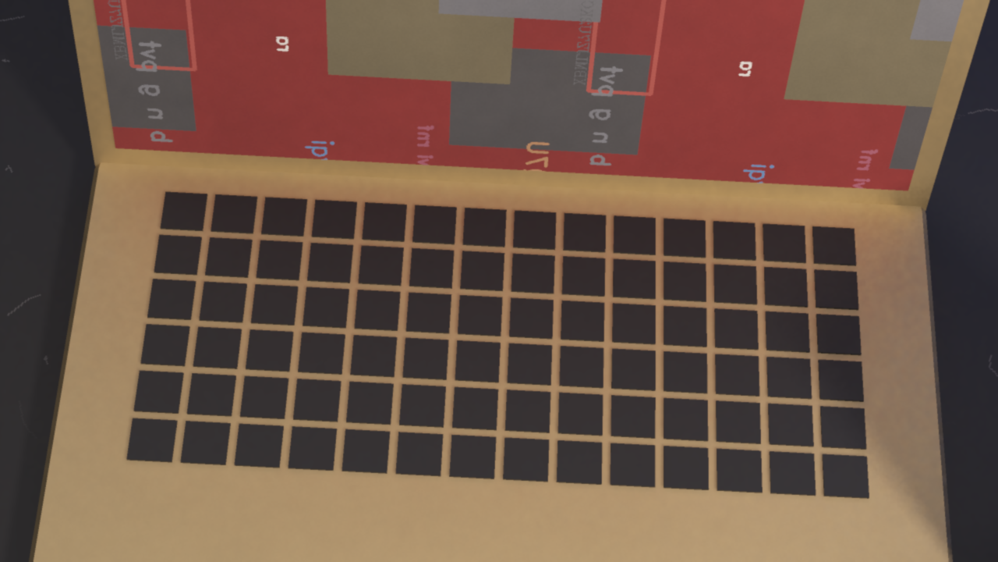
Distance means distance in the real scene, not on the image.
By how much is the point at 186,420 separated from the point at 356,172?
11.9cm

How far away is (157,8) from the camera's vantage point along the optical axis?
692mm

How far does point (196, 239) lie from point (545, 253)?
13.1 centimetres

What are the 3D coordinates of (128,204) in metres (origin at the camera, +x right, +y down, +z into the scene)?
(-0.141, -0.029, 0.744)

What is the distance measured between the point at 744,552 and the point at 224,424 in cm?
18.9

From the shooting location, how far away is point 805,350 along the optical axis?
0.72 m

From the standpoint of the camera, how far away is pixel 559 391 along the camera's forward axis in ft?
2.34

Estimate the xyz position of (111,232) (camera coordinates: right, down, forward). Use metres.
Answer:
(-0.146, -0.018, 0.738)

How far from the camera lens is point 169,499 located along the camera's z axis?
68.6 cm

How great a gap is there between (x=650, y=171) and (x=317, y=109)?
12.8 cm

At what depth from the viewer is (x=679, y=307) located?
2.394ft

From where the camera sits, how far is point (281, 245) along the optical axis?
29.00 inches

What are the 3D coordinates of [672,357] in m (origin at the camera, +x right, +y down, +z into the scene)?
(0.064, 0.028, 0.719)

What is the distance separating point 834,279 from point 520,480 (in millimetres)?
145

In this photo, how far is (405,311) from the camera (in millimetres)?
726

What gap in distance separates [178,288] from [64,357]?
0.05m

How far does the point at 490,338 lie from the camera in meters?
0.72

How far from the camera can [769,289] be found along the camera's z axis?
735 millimetres
